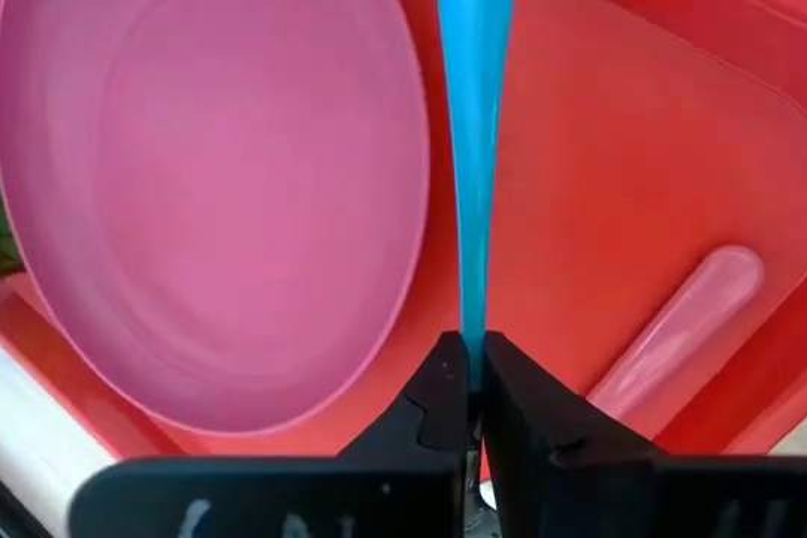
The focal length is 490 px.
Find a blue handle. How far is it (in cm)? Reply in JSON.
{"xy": [481, 75], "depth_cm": 8.6}
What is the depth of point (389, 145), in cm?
18.5
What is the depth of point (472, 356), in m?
0.09
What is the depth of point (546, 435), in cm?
6.2
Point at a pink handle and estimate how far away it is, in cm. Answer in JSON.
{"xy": [724, 283], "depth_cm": 16.1}
